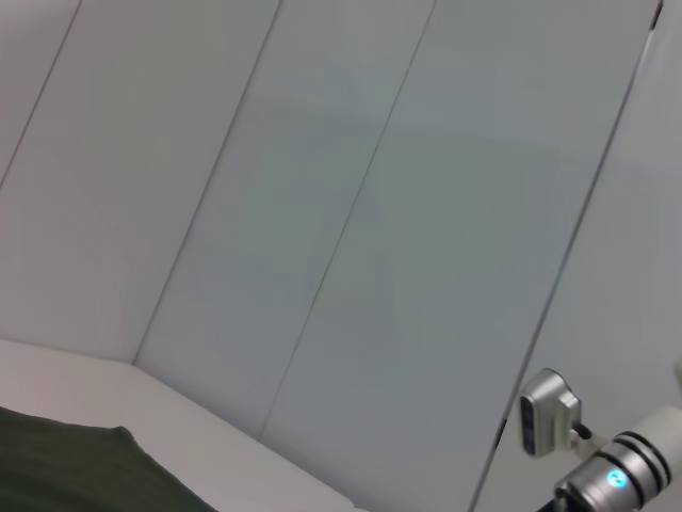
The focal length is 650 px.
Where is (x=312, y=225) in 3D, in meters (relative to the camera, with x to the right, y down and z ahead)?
(-0.038, -0.061, 1.155)

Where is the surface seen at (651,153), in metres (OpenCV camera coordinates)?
(0.443, -0.149, 0.916)

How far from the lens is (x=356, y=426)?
101.7 cm

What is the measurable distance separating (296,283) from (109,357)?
38.0cm

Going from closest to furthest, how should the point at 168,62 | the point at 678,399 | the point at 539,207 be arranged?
the point at 678,399 → the point at 539,207 → the point at 168,62

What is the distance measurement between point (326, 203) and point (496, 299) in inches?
13.90

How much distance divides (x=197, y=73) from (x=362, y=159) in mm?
353

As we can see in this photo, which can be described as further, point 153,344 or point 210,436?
point 153,344

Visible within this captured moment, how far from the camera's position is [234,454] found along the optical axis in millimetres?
940

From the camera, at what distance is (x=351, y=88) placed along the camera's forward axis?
3.904 ft

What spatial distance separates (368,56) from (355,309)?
18.58 inches

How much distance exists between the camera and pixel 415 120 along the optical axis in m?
1.112

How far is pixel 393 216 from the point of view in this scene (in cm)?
108.3

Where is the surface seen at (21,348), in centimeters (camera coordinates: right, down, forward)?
(-48.9, 13.9, 102.9)

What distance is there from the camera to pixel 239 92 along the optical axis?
129.2cm

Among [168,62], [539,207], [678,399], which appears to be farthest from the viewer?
[168,62]

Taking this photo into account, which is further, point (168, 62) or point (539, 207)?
point (168, 62)

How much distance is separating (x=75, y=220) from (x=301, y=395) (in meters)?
0.476

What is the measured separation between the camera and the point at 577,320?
90.4 centimetres

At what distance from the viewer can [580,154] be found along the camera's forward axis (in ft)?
3.160

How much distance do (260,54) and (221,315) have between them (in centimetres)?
52.7

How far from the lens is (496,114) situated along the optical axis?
3.421ft
